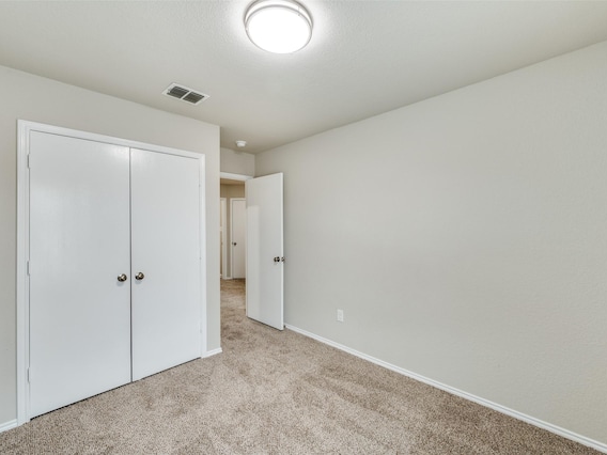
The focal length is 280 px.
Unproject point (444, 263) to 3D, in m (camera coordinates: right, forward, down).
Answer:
(1.22, 2.37, 0.31)

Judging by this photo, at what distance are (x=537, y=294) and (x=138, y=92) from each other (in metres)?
3.46

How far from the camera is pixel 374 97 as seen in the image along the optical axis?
2417 mm

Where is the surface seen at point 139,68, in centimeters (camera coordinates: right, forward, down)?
(-117, 197, -113)

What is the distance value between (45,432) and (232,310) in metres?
2.77

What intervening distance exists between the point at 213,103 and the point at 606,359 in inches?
135

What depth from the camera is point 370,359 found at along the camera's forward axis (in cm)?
288

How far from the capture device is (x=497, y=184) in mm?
2092

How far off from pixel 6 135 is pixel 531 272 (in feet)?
12.6

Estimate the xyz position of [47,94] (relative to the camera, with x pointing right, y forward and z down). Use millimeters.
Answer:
(-1958, 2122, -1017)

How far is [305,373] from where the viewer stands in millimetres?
2628

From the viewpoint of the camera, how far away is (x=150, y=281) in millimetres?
2607

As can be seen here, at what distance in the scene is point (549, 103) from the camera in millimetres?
1868

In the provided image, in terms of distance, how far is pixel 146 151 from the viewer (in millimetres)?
2594

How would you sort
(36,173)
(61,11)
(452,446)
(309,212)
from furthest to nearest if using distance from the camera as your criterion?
1. (309,212)
2. (36,173)
3. (452,446)
4. (61,11)

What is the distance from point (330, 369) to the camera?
2.71 m

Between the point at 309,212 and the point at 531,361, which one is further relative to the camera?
the point at 309,212

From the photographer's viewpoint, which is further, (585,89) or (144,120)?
(144,120)

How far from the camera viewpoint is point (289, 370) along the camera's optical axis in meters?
2.68

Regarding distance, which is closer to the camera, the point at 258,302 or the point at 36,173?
the point at 36,173

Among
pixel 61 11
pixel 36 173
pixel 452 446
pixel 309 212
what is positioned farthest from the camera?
pixel 309 212

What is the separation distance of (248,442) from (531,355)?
2.04 metres

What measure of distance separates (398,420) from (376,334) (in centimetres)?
91
